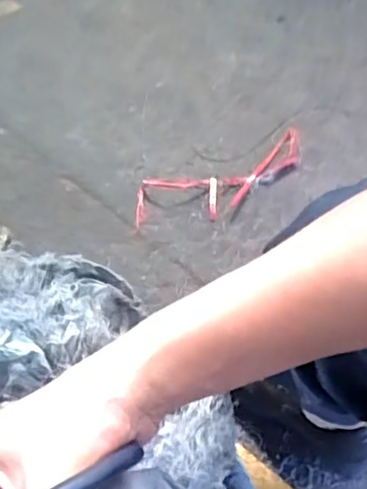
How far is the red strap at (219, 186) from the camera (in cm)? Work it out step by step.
Edges: (135, 215), (300, 157)
Real span ≈ 29.4 cm
Span in the image = √((300 − 135)² + (215 − 157)²) = 175 px
Focal length ≈ 590 px
Distance from the camera = focal length × real span / span in the image = 590 × 29.4 / 175 = 99.1 cm
